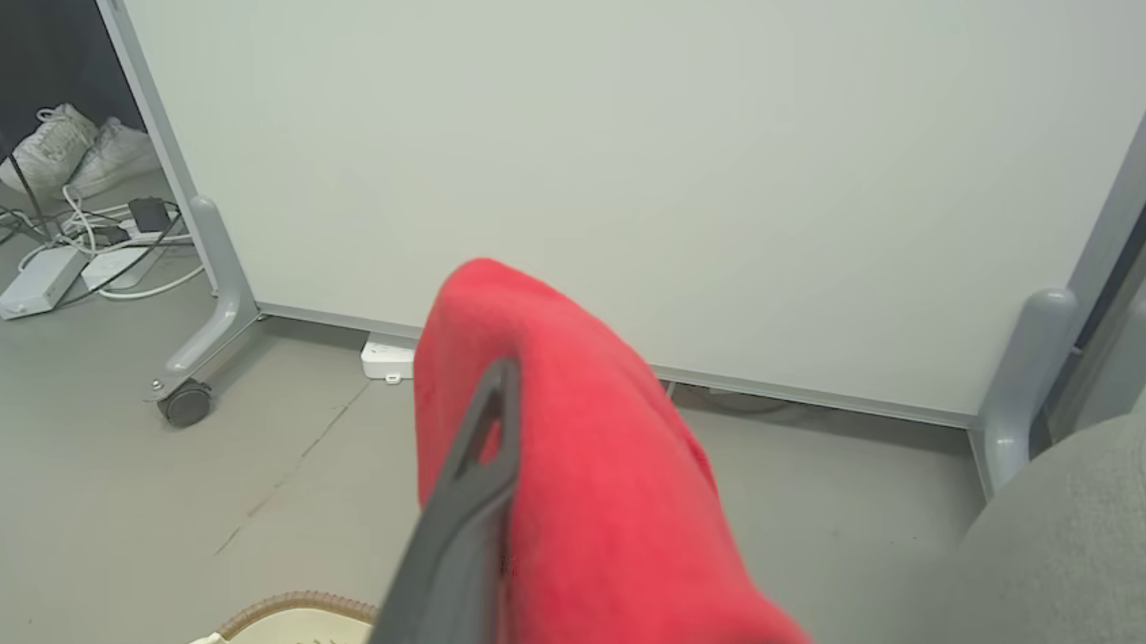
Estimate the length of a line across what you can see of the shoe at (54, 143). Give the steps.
Actual size ≈ 18.7 cm
Edges: (27, 182), (78, 111)
Size in pixels = √((78 - 27)² + (182 - 111)²) = 87 px
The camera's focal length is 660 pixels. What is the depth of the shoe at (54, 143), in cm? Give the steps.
Distance = focal length × actual size / size in pixels = 660 × 18.7 / 87 = 141.9 cm
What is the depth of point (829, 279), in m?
0.64
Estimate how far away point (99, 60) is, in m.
1.41
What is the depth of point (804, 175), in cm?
58.7
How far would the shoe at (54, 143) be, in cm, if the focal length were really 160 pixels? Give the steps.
Distance = focal length × actual size / size in pixels = 160 × 18.7 / 87 = 34.4 cm
